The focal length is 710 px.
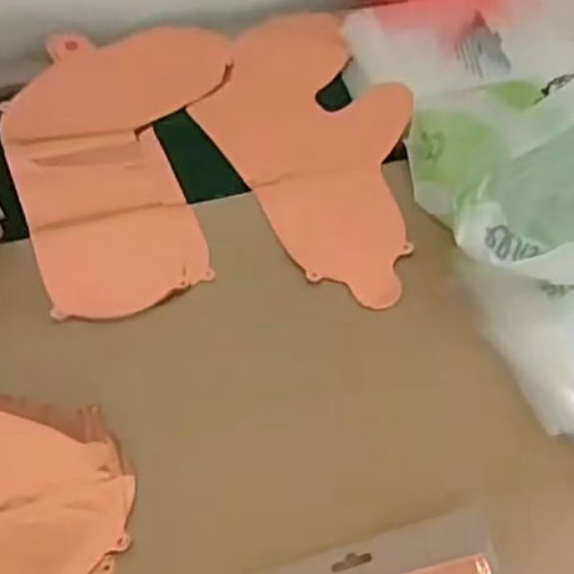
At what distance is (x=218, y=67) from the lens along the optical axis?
853 millimetres

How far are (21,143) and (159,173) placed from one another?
0.152 meters

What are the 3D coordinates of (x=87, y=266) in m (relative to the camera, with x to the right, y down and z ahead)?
(-0.172, -0.013, 0.651)

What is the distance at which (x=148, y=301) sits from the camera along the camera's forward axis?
0.627 meters

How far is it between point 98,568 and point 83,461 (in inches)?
3.34

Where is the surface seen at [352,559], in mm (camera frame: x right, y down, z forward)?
(44, 185, 455)

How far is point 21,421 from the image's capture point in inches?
21.51

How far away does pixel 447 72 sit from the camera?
800 mm

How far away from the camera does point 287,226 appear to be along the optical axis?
2.190 feet

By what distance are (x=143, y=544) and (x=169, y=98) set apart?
512 mm

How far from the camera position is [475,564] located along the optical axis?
43.9cm

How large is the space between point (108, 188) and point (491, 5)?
1.562 feet

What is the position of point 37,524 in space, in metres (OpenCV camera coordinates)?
(-0.172, 0.168, 0.490)

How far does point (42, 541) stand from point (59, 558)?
0.018 meters

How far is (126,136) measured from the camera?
0.786 m

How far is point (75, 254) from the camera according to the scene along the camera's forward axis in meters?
0.662

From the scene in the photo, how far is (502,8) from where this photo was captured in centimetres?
84.5
